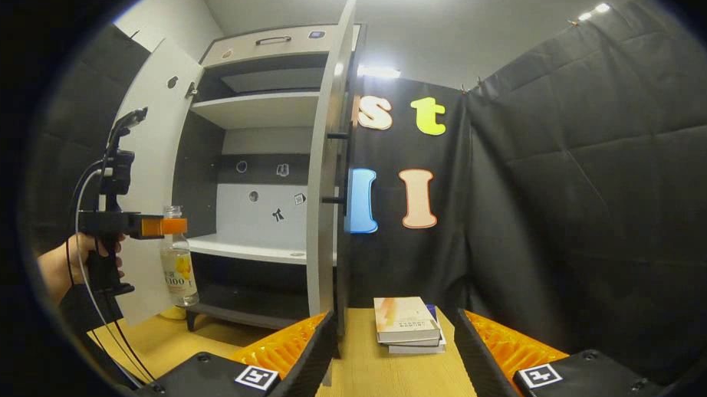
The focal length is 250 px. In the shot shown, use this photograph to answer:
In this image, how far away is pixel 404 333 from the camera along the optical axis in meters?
0.557

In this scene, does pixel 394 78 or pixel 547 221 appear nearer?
pixel 547 221

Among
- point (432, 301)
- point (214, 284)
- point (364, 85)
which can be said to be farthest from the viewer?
point (364, 85)

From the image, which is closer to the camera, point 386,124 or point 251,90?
point 251,90

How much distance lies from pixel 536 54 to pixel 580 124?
0.468 meters

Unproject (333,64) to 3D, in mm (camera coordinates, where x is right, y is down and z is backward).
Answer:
(-41, -234, -327)

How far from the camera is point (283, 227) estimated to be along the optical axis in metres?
0.780

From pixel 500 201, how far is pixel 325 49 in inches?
35.87

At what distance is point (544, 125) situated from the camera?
0.657 metres

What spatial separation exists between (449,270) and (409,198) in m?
0.433

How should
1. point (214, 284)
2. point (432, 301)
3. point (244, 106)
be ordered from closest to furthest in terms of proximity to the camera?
point (244, 106)
point (214, 284)
point (432, 301)

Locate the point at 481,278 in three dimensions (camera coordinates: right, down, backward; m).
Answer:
(0.557, 0.403, -0.915)

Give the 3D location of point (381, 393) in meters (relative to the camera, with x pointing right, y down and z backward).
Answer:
(0.037, 0.507, -0.388)

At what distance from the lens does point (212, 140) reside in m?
0.718

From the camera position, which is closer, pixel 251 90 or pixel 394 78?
pixel 251 90

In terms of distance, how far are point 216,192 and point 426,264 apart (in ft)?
3.058

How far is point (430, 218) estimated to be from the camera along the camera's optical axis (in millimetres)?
1055

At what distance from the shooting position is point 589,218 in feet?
1.538

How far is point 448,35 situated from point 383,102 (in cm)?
82.4

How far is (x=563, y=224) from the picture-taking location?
1.856 feet

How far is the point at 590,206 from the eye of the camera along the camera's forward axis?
0.466 m

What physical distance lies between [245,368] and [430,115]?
132.4 centimetres

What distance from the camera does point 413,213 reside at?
3.434 ft
